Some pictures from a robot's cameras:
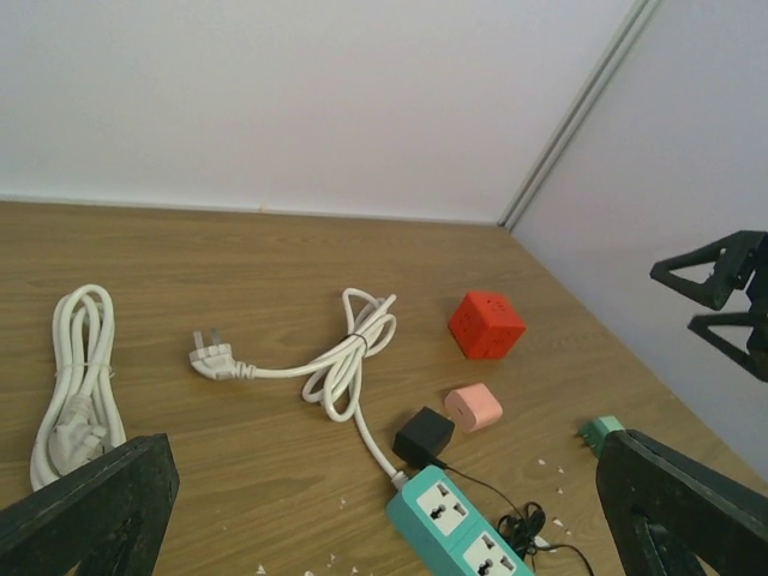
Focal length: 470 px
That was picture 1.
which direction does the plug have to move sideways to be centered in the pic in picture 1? Right
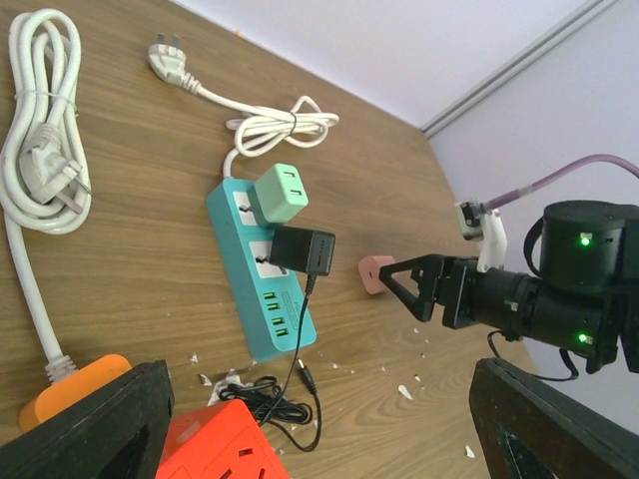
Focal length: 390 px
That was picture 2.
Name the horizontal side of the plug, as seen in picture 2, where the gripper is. Right
